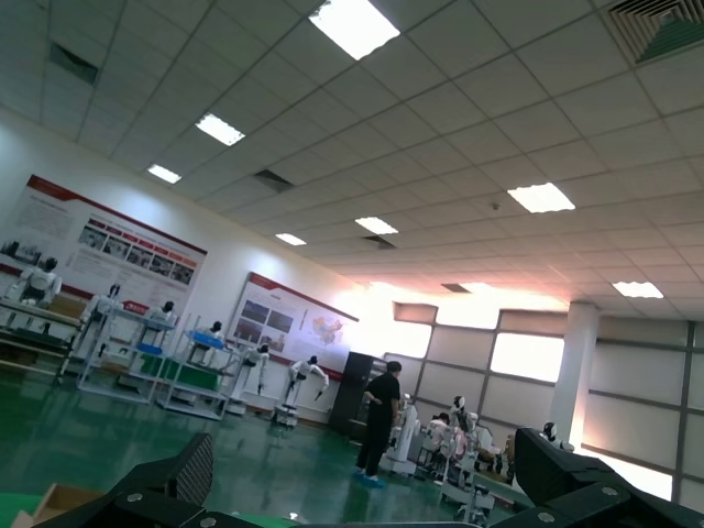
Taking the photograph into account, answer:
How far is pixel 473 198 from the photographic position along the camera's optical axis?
532.1cm

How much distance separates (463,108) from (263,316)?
21.357 ft

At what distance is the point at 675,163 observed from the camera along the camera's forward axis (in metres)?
3.719

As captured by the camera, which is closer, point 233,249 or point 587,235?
point 587,235

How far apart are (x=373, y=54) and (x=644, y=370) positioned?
6.491 m

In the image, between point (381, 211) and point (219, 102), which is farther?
point (381, 211)

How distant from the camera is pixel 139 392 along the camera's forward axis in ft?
21.873

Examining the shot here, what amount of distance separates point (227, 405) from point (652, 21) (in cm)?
728.9

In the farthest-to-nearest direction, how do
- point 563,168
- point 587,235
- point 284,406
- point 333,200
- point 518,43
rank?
point 284,406 > point 333,200 > point 587,235 > point 563,168 > point 518,43

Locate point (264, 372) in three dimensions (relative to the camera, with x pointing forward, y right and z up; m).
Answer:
(8.644, -1.693, -2.210)

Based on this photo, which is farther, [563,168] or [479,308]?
[479,308]

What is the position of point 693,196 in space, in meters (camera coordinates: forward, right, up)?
(4.055, 3.274, 0.625)

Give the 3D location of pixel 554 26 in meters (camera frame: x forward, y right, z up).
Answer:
(2.895, 1.396, 1.594)

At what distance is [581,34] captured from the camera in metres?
2.888

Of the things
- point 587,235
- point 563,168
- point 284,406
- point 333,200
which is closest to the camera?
point 563,168

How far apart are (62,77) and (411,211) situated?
4943 millimetres

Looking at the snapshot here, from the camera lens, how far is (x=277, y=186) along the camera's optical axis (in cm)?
673.4

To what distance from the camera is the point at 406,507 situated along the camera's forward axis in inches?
210.84

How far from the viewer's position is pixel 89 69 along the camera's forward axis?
514.4cm

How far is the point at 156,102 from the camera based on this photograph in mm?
5411

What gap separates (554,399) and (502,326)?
2.041 m

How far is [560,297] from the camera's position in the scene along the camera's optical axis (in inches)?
294.07

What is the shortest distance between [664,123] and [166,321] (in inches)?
274.46
